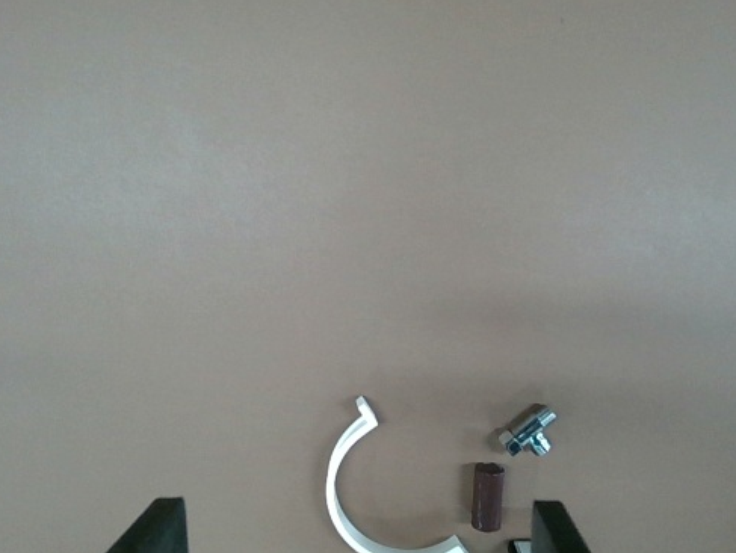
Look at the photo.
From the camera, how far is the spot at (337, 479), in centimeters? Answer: About 57.1 centimeters
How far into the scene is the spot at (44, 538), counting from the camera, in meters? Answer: About 0.569 meters
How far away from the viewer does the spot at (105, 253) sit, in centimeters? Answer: About 55.3 centimeters
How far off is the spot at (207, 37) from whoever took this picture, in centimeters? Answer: About 54.3 centimeters
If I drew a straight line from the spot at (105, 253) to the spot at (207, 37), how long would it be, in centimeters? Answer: About 21.7 centimeters
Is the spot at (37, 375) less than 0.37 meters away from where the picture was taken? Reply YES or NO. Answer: NO
